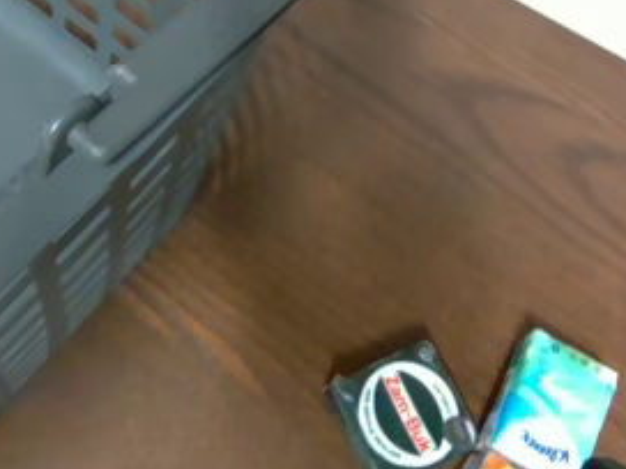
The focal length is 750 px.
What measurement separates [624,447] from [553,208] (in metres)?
0.151

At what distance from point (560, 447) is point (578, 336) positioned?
85 mm

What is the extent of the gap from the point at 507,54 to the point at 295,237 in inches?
8.45

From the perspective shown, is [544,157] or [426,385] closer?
[426,385]

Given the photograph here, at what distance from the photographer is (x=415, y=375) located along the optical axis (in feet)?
1.376

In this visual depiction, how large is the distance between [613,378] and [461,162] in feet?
0.524

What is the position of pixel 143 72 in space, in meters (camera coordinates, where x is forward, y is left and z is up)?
(0.161, 0.038, 0.036)

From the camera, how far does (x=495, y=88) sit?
0.538 m

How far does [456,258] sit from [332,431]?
13.5 centimetres

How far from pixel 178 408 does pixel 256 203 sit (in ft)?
0.441

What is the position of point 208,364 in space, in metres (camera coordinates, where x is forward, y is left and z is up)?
(0.419, 0.060, -0.074)

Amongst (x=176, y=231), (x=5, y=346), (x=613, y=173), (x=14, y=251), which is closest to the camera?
(x=14, y=251)

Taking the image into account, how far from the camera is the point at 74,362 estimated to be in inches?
15.83

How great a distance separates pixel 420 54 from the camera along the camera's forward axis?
0.536 meters

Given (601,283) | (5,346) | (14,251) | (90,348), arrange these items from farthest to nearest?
(601,283), (90,348), (5,346), (14,251)

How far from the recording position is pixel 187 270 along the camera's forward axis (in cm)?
43.7

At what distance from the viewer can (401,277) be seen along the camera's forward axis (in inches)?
18.40

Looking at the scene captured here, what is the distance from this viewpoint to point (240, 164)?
0.472m

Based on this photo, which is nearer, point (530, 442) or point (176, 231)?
point (530, 442)

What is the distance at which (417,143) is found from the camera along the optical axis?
19.95 inches

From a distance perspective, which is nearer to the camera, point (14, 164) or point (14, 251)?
point (14, 251)

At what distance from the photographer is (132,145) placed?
0.517 ft

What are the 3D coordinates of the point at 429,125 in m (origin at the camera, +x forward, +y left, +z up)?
(0.514, -0.074, 0.072)
